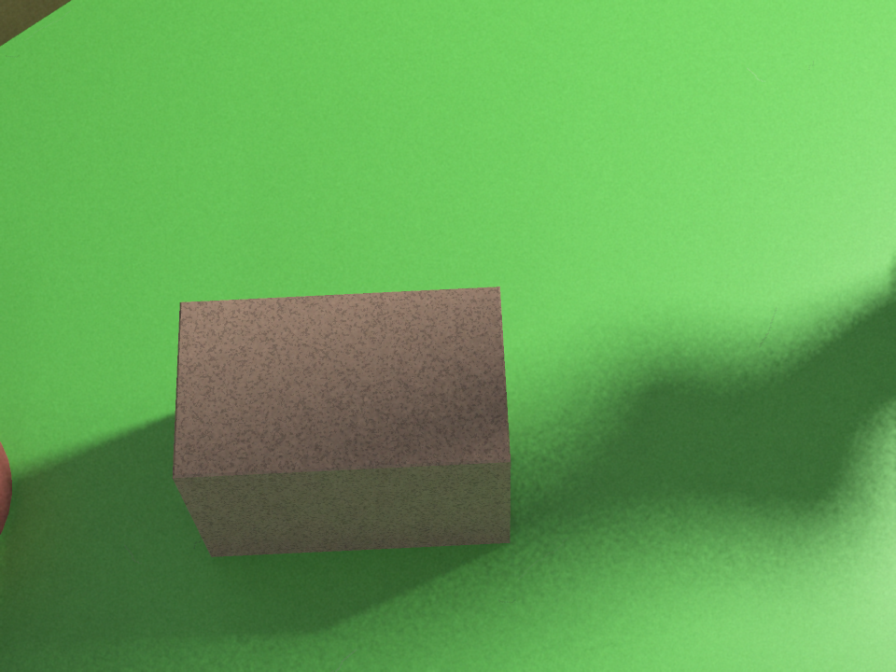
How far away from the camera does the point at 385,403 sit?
57.0cm

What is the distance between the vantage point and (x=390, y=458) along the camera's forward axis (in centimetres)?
56.0

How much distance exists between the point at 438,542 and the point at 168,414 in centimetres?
12.6

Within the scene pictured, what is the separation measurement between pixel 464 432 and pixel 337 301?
0.231 ft

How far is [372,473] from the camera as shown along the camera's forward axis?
56.4 centimetres

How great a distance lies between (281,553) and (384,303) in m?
0.12

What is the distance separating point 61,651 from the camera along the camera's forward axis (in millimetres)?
620

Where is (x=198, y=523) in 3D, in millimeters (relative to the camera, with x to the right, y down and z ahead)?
(-93, 70, 600)

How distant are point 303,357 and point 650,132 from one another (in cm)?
22.3

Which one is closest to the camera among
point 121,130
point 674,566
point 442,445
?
point 442,445

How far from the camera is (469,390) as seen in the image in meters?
0.57

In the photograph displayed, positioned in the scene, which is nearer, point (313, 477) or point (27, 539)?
point (313, 477)

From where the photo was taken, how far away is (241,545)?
624 millimetres

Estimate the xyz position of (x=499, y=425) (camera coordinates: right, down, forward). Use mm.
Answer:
(18, 31, 565)

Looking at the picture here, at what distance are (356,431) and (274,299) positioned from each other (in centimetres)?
6.2

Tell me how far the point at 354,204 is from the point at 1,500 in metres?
0.20

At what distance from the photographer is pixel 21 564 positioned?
63.7cm

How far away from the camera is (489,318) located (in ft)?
1.92

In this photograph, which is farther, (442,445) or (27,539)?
(27,539)

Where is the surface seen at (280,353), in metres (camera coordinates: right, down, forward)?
(-0.060, 0.006, 0.580)

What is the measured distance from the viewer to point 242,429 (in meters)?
0.57

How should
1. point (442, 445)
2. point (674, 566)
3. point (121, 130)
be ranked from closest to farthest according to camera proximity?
point (442, 445) < point (674, 566) < point (121, 130)
